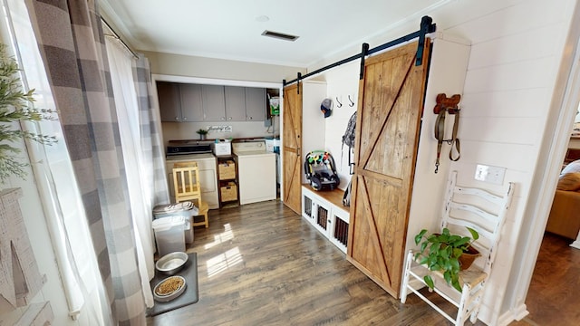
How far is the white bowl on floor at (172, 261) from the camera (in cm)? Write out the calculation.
Endpoints: (157, 271), (188, 254)
Real size: about 37.4 cm
Size in pixels = sqrt((188 - 157)^2 + (271 - 254)^2) = 35 px
Focal length: about 210 px
Distance from the camera = focal length * real size / size in pixels = 210 * 37.4 / 35 = 224.4 cm
